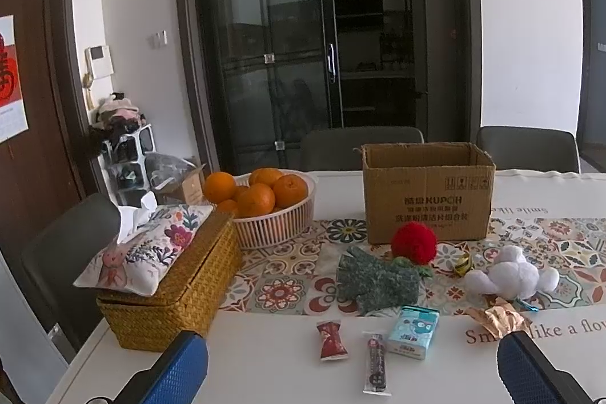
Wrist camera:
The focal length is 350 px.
- In the picture, is the red pom-pom ball further left or further right than the floral tissue pouch?
= right
- Moving the wicker box seen at [186, 300] horizontally to reach the white plush toy: right or left?
= right
- Is the 4 centimetres finger gap too small to fit the red pom-pom ball? Answer yes or no.
= yes
